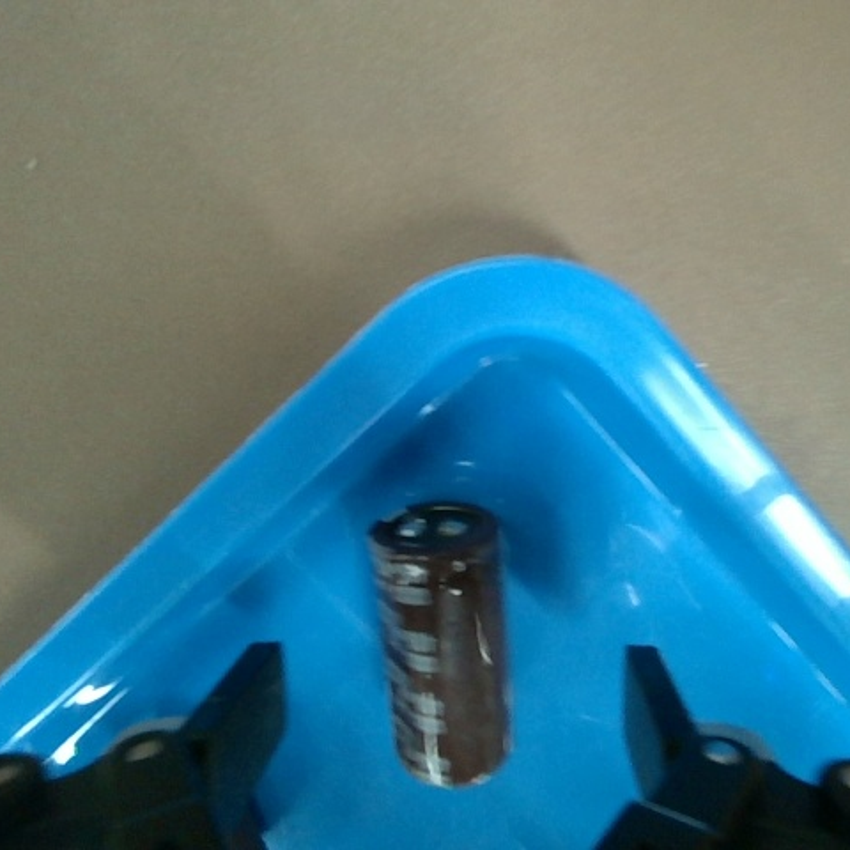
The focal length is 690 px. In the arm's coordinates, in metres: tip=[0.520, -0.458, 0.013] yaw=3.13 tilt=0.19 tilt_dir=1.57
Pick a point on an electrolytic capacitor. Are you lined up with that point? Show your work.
Electrolytic capacitor: at (440, 641)
Where the gripper would land: (453, 692)
Error right in the image ~ -0.002 m
Error up in the image ~ 0.017 m
Image right, in the arm's axes = (cos(yaw), sin(yaw)) = (cos(3.13), sin(3.13)) = (-1.000, 0.012)
Image up, in the arm's axes = (-sin(yaw), cos(yaw)) = (-0.012, -1.000)
Move = error right * image right + error up * image up = -0.002 * (-1.000, 0.012) + 0.017 * (-0.012, -1.000) = (0.002, -0.017) m
New position = tip + move = (0.520, -0.458) + (0.002, -0.017) = (0.522, -0.475) m
Length of the move = sqrt(0.002**2 + (-0.017)**2) = 0.017 m
Lined up (within 0.02 m)? 0.017 < 0.02, so yes
